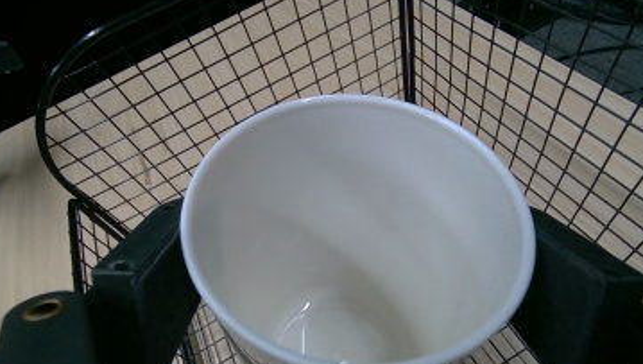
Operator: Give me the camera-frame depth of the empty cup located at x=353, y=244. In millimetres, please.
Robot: Approximately 131 mm.
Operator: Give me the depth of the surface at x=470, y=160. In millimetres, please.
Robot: Approximately 89 mm.
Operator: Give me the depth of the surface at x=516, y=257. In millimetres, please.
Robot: Approximately 74 mm.
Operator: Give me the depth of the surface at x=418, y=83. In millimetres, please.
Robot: Approximately 335 mm.
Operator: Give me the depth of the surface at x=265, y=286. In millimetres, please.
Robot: Approximately 121 mm.
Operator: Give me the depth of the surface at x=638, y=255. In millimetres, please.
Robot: Approximately 218 mm.
